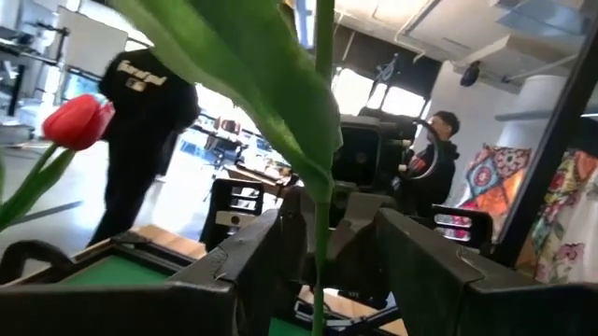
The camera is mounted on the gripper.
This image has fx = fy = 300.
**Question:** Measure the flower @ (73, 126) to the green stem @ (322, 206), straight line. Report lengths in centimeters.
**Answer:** 21cm or so.

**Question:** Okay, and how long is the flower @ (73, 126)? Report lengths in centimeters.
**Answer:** I make the flower @ (73, 126) about 5cm.

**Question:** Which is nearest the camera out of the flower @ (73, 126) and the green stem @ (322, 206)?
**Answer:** Looks like the green stem.

